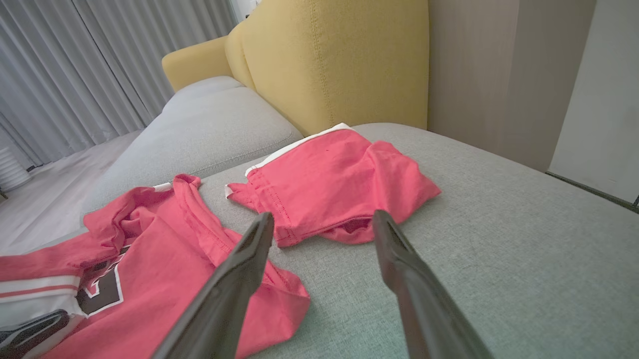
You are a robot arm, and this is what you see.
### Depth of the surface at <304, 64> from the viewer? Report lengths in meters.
~0.557 meters

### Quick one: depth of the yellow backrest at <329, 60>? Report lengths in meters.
~0.515 meters

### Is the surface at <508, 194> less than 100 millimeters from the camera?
no

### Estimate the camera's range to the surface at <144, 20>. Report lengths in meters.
~2.626 meters

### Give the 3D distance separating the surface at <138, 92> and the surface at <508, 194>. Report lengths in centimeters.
~378.9 centimeters

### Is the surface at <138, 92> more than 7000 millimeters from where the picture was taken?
no

